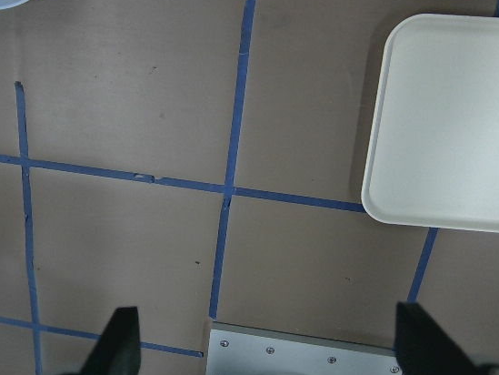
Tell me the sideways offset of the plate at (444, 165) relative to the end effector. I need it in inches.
8.4 right

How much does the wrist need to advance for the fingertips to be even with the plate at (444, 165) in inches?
11.6

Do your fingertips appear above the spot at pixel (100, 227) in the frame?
no

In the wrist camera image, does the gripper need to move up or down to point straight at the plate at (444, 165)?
up

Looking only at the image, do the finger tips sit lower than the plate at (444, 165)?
yes

